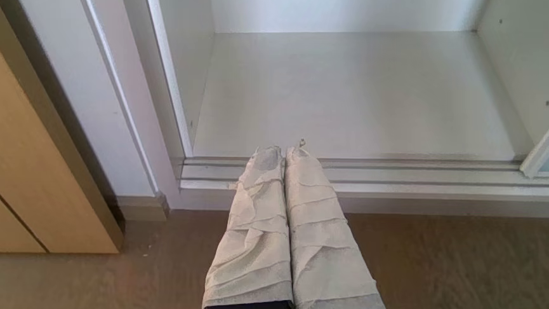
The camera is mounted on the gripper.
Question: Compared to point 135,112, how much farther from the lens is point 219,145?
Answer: Roughly 278 mm farther from the camera.

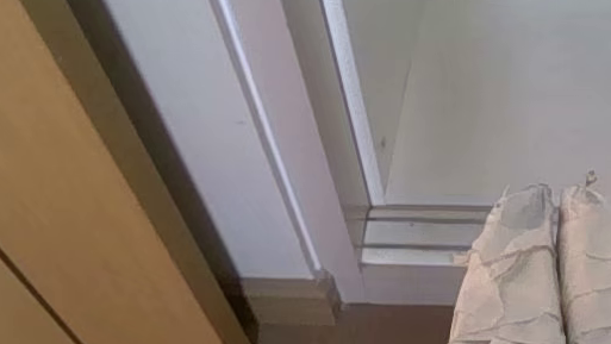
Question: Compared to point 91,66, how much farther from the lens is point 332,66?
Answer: Roughly 210 mm farther from the camera.

